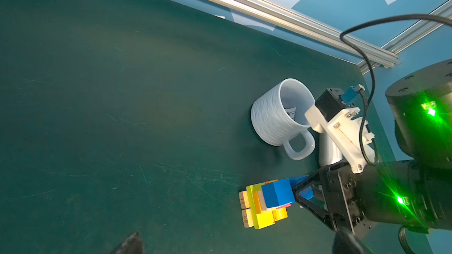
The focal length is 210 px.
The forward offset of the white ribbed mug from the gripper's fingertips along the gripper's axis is 0.256 m.
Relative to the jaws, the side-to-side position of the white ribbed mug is 0.074 m to the right.
